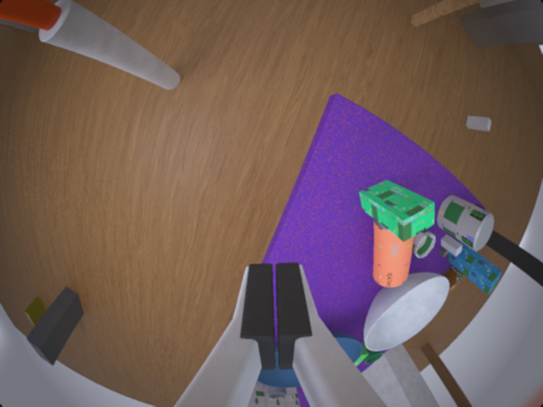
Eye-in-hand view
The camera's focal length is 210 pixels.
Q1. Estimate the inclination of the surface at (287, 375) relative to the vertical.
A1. about 44°

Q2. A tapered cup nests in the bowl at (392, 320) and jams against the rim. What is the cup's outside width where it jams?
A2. about 21.6 centimetres

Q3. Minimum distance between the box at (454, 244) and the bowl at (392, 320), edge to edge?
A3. about 5.5 centimetres

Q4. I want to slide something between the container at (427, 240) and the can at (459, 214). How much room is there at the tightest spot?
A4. about 3.8 centimetres

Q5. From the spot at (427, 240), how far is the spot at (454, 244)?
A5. about 8.5 centimetres

